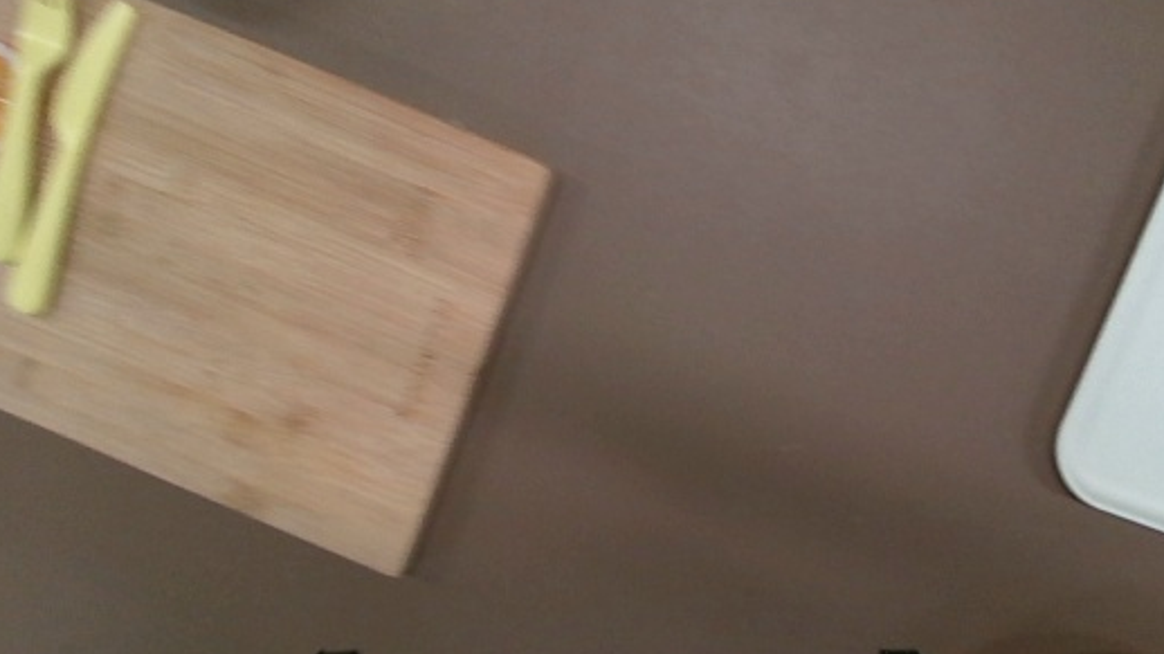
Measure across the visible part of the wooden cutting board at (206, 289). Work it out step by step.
Real size ≈ 23.7 cm
Edges: (134, 463), (301, 63)
Size in the image = √((301 - 134)² + (463 - 63)²) = 433 px
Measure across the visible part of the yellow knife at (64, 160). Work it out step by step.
Real size ≈ 17.0 cm
Edges: (21, 311), (111, 3)
Size in the image = √((111 - 21)² + (311 - 3)²) = 321 px
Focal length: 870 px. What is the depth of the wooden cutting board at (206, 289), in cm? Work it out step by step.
Distance from the camera = focal length × real size / size in the image = 870 × 23.7 / 433 = 47.6 cm
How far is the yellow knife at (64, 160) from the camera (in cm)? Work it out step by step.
Distance from the camera = focal length × real size / size in the image = 870 × 17.0 / 321 = 46.1 cm
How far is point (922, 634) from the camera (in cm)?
47.0
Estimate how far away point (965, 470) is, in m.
0.458
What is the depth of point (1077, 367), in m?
0.448
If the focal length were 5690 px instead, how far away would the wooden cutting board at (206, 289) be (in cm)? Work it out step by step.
Distance from the camera = focal length × real size / size in the image = 5690 × 23.7 / 433 = 311.4 cm
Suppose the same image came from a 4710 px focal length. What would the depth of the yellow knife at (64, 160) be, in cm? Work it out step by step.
Distance from the camera = focal length × real size / size in the image = 4710 × 17.0 / 321 = 249.4 cm
